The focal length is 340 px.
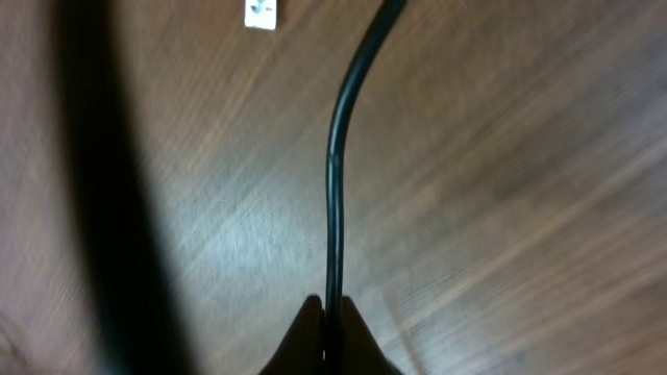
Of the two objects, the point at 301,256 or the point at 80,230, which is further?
the point at 80,230

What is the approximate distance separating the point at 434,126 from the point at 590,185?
56 mm

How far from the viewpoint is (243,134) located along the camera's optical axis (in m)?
0.155

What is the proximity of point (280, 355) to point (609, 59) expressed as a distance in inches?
4.97

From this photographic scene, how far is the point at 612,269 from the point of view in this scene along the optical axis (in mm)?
120

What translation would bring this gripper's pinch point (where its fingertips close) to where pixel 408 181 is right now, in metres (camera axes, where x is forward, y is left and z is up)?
(0.041, -0.031, 0.037)

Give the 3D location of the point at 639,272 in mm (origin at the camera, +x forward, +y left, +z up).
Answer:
(117, -108, -30)

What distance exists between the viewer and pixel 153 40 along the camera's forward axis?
15.7 centimetres

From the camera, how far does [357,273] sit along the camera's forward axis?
0.155 m

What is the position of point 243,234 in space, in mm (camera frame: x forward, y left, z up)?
(171, 44, -24)

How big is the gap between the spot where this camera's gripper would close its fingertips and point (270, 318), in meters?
0.098

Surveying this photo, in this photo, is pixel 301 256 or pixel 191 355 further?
pixel 191 355

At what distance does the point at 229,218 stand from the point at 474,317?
0.122 m

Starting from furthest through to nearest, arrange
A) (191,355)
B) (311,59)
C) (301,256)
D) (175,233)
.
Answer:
(191,355) → (175,233) → (301,256) → (311,59)

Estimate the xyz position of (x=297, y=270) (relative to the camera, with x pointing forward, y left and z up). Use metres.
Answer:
(0.166, 0.016, -0.041)

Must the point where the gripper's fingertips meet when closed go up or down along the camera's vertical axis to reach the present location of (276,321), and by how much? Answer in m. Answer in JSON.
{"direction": "down", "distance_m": 0.037}

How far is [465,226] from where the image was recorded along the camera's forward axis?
133 millimetres

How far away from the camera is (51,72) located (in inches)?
7.24

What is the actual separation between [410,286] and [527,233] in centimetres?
5.2

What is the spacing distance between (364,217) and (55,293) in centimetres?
24.5

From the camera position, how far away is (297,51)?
136 millimetres

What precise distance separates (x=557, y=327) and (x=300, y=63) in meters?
0.147

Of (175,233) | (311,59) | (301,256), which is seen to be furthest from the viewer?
(175,233)

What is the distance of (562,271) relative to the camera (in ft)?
0.412

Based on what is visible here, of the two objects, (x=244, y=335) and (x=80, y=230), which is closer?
(x=244, y=335)

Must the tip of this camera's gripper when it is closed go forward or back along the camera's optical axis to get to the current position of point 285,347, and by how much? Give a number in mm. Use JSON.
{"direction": "back", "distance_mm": 31}

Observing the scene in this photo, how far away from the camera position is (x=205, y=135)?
0.532 ft
